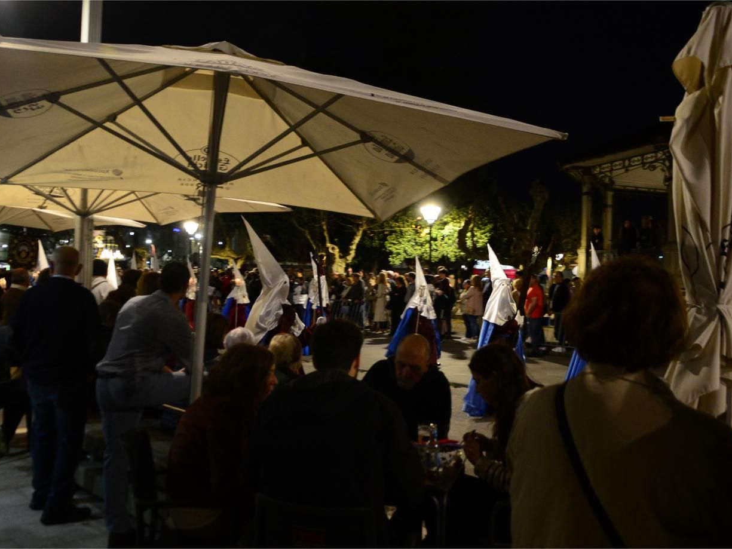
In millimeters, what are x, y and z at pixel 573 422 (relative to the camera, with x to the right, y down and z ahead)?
(542, 386, 1608)

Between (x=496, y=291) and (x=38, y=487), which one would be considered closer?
(x=38, y=487)

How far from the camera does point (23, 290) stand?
295 inches

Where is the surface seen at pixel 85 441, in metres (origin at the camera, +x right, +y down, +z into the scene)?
(-2.55, 1.52, 5.69)

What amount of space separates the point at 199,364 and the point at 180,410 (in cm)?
62

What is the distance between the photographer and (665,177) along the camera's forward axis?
1589 cm

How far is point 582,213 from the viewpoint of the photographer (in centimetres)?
2182

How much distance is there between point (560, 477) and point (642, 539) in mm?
232

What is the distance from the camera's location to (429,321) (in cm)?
1105

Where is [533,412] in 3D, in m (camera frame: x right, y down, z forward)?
(0.47, 0.39, 1.73)

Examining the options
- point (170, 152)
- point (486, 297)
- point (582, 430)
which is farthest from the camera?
point (486, 297)

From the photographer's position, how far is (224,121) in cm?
551

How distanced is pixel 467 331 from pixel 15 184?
1470 centimetres

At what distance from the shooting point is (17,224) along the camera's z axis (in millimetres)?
13373

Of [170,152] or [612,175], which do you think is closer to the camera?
[170,152]

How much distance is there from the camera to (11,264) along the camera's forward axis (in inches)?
544

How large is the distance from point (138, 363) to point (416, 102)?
8.13 ft

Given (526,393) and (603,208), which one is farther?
(603,208)

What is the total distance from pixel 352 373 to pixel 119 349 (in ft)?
5.66

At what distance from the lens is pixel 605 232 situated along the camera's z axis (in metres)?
21.8

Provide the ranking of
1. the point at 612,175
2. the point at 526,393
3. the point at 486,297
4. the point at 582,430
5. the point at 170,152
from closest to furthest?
the point at 582,430
the point at 526,393
the point at 170,152
the point at 486,297
the point at 612,175

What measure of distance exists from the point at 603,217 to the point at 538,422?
73.3 ft

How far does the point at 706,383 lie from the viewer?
305cm
